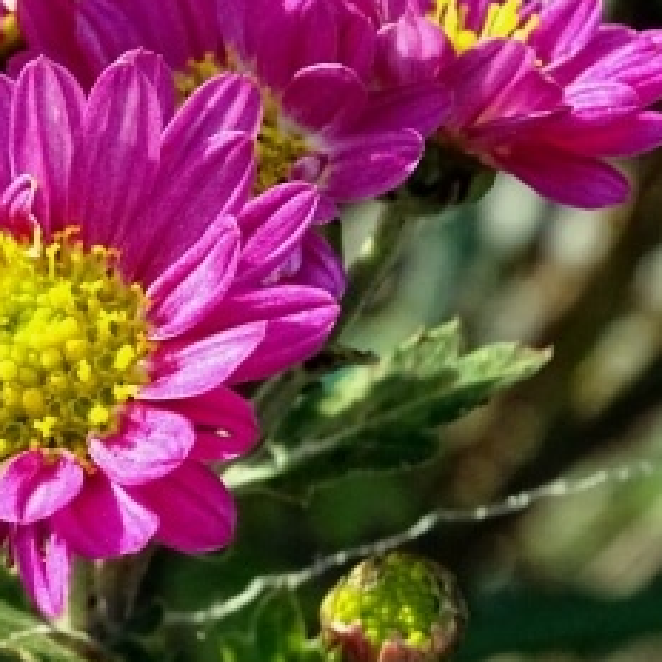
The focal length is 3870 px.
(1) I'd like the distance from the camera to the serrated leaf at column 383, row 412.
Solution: It's roughly 25.4 centimeters from the lens.
